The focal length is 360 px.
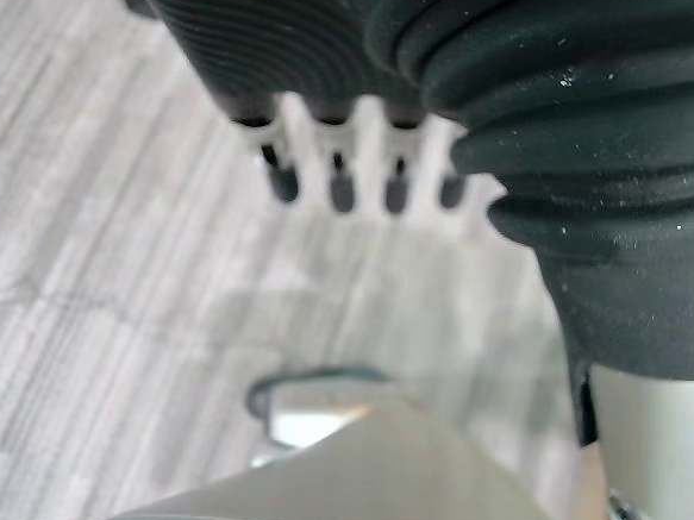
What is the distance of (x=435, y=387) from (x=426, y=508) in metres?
0.43

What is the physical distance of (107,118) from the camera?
561mm

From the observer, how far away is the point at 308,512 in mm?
129

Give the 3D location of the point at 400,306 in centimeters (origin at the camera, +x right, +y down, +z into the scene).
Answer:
(8.1, 6.9, 53.0)

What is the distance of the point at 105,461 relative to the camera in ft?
1.52

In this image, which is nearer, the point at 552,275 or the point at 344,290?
the point at 552,275

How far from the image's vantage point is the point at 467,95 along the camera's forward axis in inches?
2.52

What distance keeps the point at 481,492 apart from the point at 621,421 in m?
0.09

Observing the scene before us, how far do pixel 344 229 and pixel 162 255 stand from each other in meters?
0.27

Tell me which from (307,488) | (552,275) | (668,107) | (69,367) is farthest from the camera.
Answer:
(69,367)

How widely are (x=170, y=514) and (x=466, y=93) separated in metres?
0.15

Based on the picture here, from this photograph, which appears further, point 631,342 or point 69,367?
point 69,367

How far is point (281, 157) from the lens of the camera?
15.2 centimetres

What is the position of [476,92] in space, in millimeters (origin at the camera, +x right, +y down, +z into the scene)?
(22, -28, 62)

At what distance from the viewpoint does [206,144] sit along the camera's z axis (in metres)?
0.56

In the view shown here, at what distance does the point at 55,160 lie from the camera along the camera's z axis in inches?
21.35

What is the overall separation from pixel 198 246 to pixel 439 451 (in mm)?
463

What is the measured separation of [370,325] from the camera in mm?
521

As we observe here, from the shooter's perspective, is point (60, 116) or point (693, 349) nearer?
point (693, 349)

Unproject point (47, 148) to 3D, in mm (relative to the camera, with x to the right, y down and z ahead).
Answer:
(-441, -164, 545)

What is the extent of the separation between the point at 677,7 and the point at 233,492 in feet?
0.60

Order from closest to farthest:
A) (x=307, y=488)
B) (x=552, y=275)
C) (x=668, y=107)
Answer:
1. (x=668, y=107)
2. (x=552, y=275)
3. (x=307, y=488)

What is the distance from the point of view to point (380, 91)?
0.10 m
